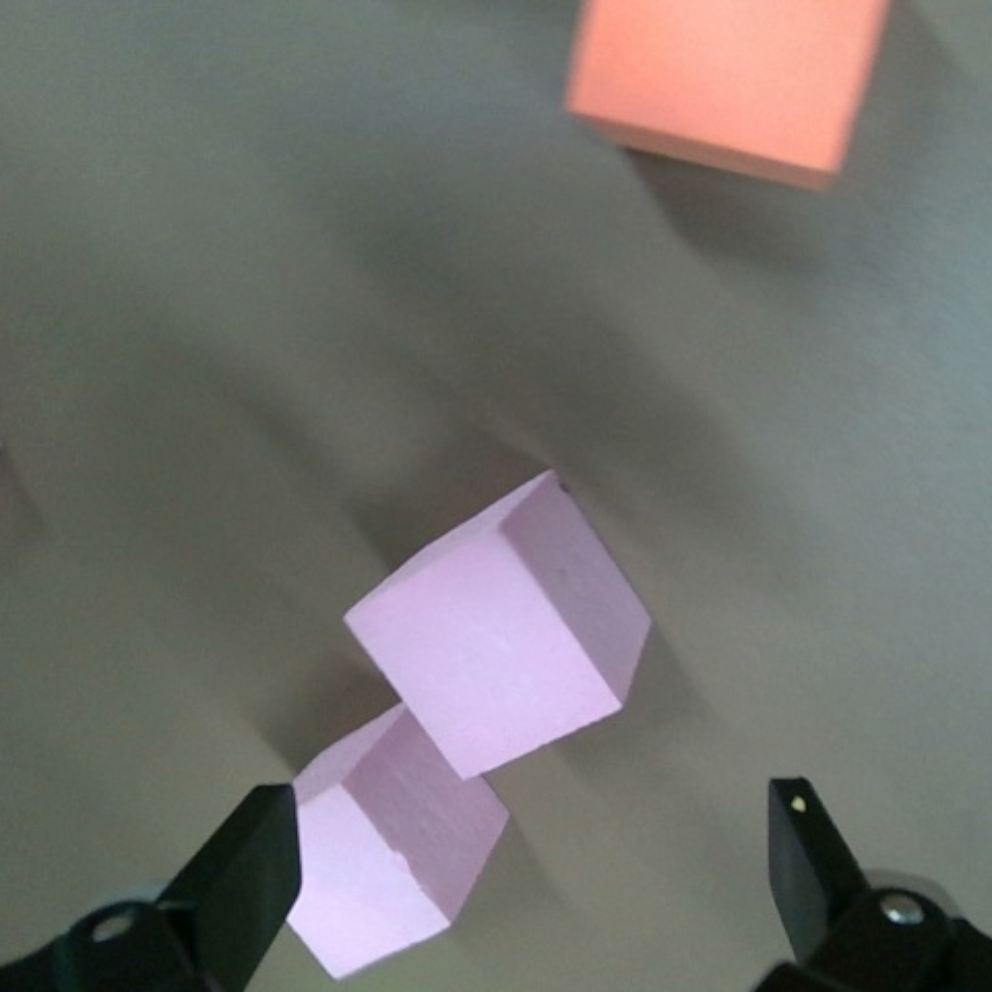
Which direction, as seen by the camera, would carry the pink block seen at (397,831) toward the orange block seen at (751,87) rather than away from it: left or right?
right
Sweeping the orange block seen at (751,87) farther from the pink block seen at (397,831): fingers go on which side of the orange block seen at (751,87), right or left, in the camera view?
left
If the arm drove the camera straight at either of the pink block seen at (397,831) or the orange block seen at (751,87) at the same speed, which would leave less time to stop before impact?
the orange block
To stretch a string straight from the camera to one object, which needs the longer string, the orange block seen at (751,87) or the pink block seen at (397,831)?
the pink block
